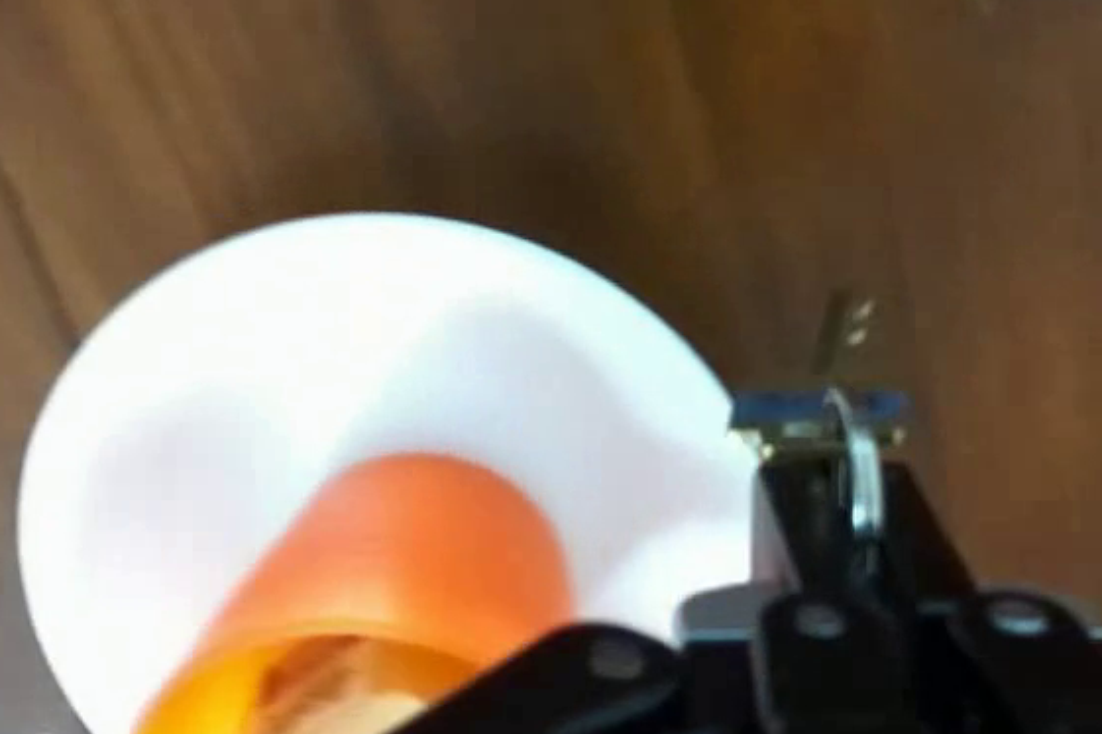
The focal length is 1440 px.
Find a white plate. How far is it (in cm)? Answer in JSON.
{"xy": [346, 338], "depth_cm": 26.3}
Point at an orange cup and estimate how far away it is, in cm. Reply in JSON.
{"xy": [407, 583], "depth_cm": 21.6}
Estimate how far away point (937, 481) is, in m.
0.28
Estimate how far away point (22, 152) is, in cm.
26.4
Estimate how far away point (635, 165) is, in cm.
26.2
